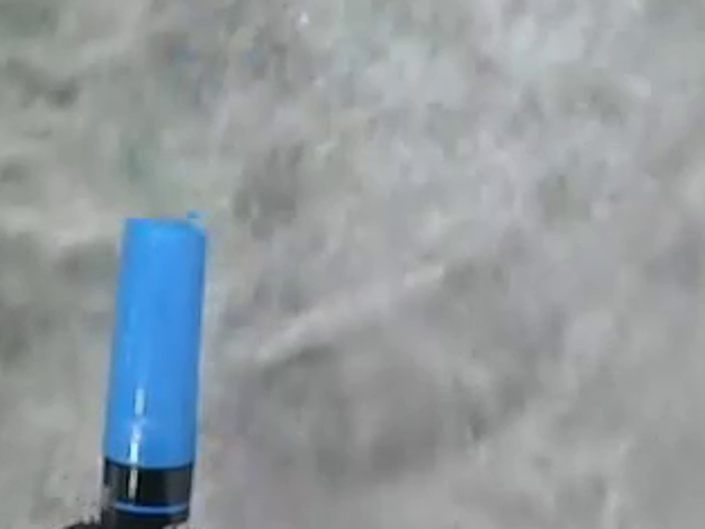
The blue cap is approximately one centimetre in width.
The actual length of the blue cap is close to three centimetres.
